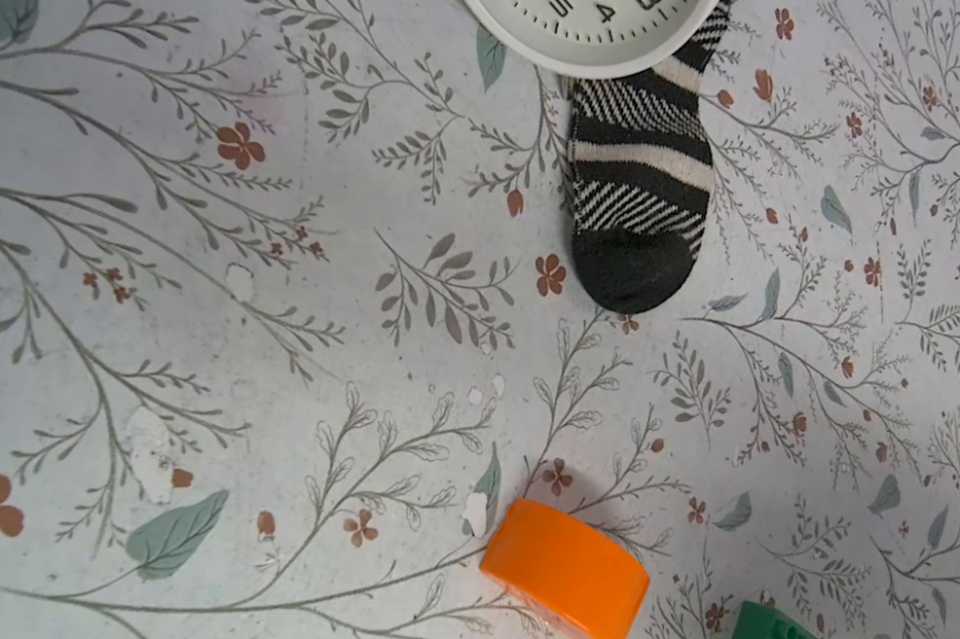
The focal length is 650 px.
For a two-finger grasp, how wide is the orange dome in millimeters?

34 millimetres

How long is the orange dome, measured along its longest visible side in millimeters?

60 millimetres

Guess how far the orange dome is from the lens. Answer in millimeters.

233 millimetres

